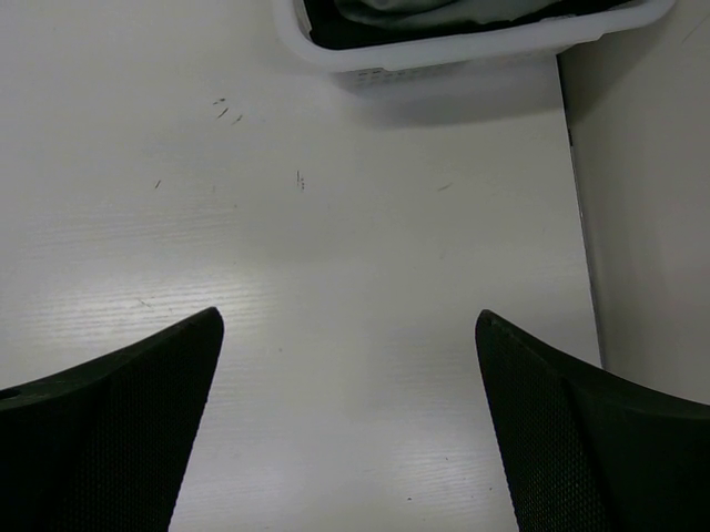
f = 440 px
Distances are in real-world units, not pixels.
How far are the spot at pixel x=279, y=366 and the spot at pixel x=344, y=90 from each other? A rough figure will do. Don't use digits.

Twenty-four centimetres

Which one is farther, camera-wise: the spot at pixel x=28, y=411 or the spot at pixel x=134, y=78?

The spot at pixel x=134, y=78

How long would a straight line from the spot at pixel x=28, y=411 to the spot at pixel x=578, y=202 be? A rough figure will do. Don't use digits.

Thirty-nine centimetres

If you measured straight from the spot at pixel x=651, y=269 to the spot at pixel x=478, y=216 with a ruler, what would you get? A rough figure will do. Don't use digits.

Thirteen centimetres

